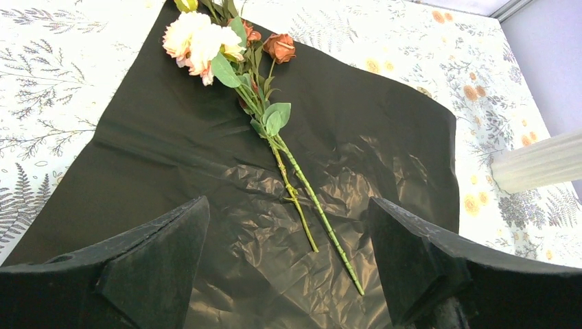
If the goal is to get the black paper at pixel [176, 149] nearer the photo's vertical midline, should I tap its left or right side?
Left
Hit the black paper at pixel [176, 149] from its left side, as seen in the image: would it move toward the picture's middle?
Yes
